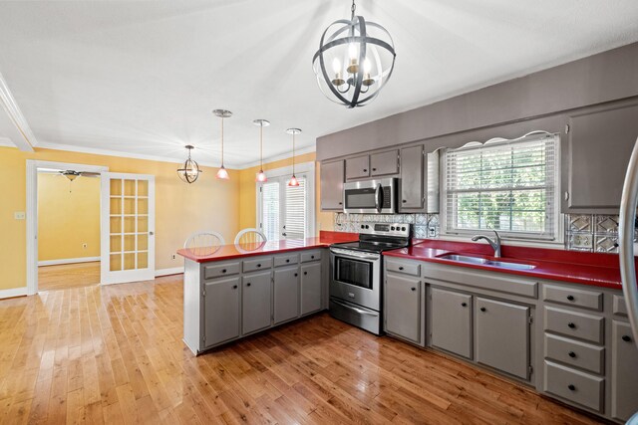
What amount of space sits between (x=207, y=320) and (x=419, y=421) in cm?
193

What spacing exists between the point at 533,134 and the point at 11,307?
659cm

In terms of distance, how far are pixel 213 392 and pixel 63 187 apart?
25.5ft

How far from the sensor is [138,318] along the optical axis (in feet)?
11.8

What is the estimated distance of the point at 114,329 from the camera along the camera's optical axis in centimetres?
328

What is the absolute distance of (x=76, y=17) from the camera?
172 cm

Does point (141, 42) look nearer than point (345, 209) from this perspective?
Yes

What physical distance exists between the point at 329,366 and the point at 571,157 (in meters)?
2.61

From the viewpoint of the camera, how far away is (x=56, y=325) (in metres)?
3.37

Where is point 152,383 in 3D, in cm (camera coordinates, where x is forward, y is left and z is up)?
(229, 133, -136)

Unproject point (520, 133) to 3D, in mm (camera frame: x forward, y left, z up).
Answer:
(2494, -1746, 681)

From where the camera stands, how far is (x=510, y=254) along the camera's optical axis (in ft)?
9.05

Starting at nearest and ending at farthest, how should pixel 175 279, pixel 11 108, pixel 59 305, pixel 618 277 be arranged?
pixel 618 277 → pixel 11 108 → pixel 59 305 → pixel 175 279

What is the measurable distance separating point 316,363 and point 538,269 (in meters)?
1.99

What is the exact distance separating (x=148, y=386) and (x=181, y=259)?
427 cm

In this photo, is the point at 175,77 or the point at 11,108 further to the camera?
the point at 11,108

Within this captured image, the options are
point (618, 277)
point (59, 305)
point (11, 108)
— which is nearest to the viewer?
point (618, 277)

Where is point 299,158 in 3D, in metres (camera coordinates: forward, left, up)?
(5.23, 0.35, 0.98)

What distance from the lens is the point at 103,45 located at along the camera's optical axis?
200cm

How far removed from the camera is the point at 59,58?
216 centimetres

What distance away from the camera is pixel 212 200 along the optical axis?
6.60 m

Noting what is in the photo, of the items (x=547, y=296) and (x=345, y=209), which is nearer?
(x=547, y=296)

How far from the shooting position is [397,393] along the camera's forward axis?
2168 mm
